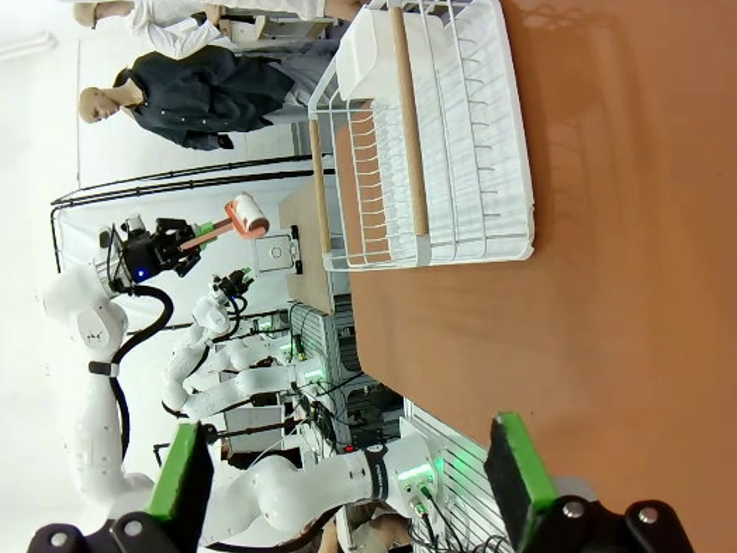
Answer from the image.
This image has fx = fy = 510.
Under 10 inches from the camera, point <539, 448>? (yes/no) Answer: no
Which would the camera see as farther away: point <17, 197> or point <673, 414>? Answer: point <17, 197>
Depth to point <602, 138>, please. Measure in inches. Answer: 16.6 inches
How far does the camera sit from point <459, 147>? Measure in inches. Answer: 26.6 inches
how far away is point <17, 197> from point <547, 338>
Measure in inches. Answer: 172.0 inches
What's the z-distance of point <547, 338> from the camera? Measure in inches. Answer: 21.3 inches
